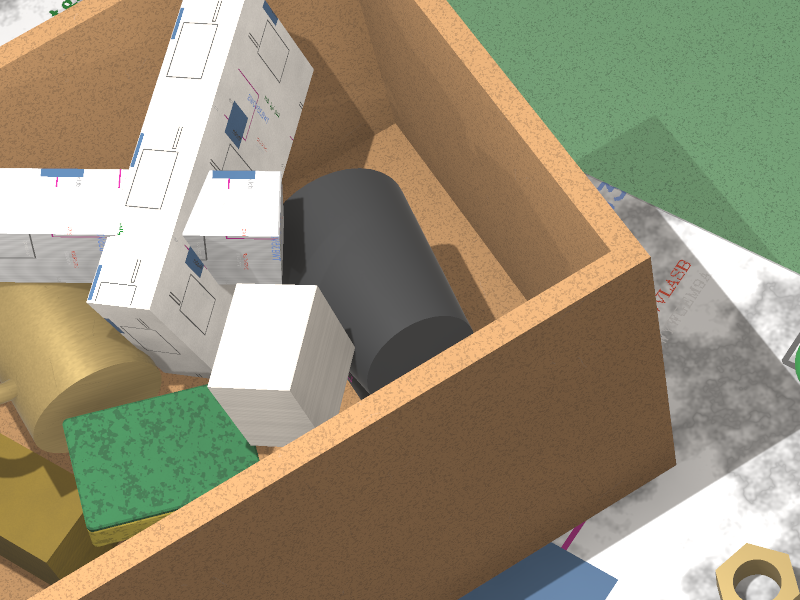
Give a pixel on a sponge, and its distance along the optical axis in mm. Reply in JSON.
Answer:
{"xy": [151, 459], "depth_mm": 1020}

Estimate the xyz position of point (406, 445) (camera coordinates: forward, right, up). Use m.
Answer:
(0.946, 0.003, -0.067)

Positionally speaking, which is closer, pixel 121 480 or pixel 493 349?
pixel 493 349

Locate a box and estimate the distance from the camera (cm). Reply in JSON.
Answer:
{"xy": [188, 134], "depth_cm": 101.4}

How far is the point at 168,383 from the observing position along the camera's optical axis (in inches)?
47.11

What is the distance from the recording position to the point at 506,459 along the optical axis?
1009 mm

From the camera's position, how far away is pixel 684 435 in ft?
3.701

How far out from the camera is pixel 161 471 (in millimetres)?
1018

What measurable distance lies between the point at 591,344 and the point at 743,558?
174mm

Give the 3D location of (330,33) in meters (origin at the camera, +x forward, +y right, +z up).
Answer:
(1.167, -0.039, 0.151)

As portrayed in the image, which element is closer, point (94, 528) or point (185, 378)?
point (94, 528)

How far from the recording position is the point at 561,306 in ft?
3.044

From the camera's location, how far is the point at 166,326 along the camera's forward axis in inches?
39.27

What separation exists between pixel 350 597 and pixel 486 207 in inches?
9.49

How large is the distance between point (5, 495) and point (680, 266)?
1.312 ft

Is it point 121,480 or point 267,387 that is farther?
point 121,480

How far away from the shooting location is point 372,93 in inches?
48.35

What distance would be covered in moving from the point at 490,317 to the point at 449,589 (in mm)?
173

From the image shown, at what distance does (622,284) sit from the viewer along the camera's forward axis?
93.8 centimetres
